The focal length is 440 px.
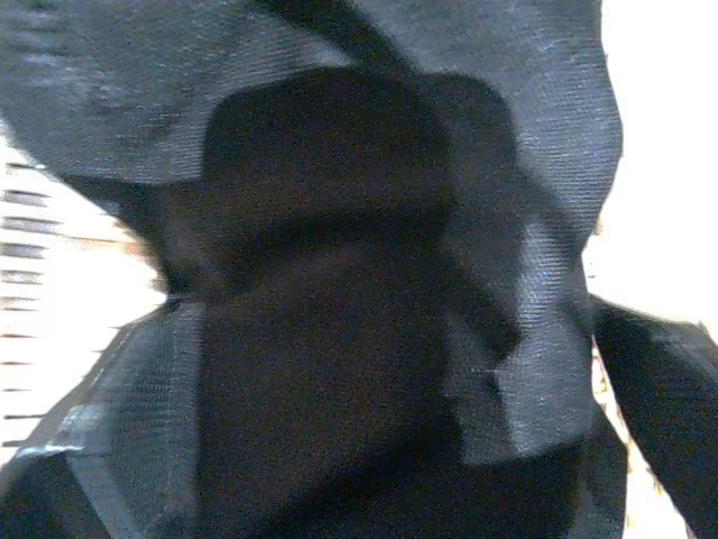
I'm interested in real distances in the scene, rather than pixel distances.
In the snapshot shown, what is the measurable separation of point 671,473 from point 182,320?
9.7 cm

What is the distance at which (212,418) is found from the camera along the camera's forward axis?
0.089 metres

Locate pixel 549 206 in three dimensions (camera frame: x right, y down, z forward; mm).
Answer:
(41, -14, 94)

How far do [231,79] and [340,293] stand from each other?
5.3cm

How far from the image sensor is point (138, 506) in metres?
0.073

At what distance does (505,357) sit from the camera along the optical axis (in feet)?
0.299

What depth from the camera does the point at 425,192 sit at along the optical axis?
93 millimetres

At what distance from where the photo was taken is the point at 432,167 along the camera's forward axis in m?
0.094

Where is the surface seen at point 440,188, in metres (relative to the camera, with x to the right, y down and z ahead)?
(0.018, -0.017, 0.093)

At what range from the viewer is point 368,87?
0.098 m

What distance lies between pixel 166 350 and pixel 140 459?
20mm

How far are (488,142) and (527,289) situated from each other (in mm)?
33

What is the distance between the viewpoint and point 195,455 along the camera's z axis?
8.8cm

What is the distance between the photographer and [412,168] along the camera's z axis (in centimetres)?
9.4

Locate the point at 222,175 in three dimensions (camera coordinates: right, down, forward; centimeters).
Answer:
(-2.9, -2.1, 9.7)

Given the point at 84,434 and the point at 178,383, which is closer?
the point at 84,434

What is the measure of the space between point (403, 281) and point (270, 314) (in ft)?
0.093

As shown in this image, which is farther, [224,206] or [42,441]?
[224,206]

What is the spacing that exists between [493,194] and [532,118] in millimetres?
19

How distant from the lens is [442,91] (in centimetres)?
9.6

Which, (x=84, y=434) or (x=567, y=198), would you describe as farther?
(x=567, y=198)
